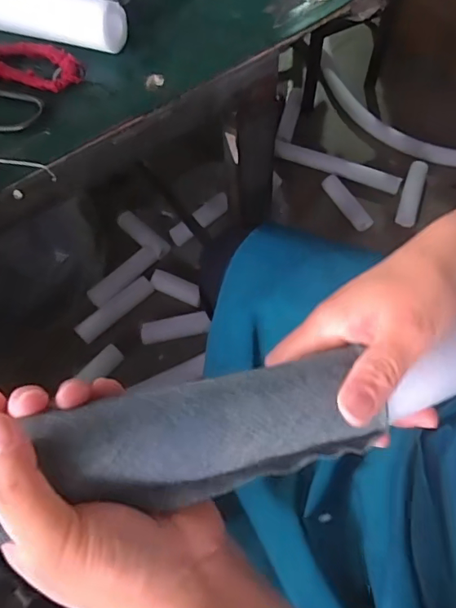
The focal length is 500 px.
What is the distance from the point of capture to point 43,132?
417 mm

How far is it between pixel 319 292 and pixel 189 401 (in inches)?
11.96

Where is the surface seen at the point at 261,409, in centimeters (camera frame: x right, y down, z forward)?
(1.7, 4.7, 24.4)

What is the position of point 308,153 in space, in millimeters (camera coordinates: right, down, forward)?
(212, -393, 1233)

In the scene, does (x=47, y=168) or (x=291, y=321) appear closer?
(x=47, y=168)

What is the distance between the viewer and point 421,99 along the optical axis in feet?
4.269

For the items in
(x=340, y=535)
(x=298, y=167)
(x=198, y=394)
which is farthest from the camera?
(x=298, y=167)

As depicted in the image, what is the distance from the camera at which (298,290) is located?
52.1 centimetres

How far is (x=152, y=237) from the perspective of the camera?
116.1 centimetres

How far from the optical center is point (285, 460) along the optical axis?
0.821ft

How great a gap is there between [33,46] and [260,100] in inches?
9.14

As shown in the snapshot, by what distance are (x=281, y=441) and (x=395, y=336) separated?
7.6 cm

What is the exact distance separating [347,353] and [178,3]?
1.400ft

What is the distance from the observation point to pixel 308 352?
0.918 feet

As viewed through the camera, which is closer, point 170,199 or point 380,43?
point 170,199

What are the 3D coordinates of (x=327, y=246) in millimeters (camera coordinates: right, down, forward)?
(112, -66, 542)

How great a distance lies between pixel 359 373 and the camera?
247 millimetres

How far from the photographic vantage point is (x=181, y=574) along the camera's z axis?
0.749ft

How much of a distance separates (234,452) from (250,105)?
0.396 meters

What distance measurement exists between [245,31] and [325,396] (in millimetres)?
380

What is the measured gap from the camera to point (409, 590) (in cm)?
32.8

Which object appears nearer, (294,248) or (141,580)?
(141,580)

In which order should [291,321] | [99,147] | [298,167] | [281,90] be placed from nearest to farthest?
[99,147] → [291,321] → [298,167] → [281,90]
